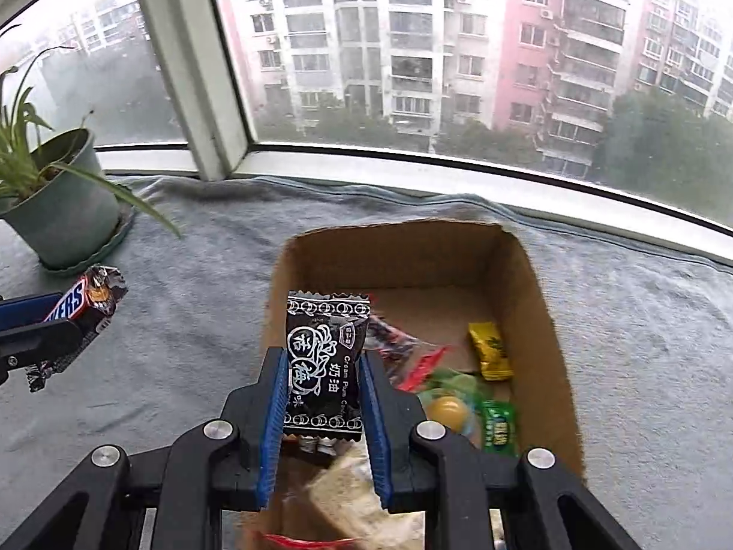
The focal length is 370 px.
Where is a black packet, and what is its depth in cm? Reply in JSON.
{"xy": [324, 327], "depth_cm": 12.4}
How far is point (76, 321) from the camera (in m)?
0.155
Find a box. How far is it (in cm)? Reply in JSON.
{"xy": [431, 275], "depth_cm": 28.1}
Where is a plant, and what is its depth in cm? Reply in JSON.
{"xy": [18, 170], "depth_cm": 28.6}
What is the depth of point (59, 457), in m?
0.225
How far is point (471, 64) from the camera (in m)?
0.275
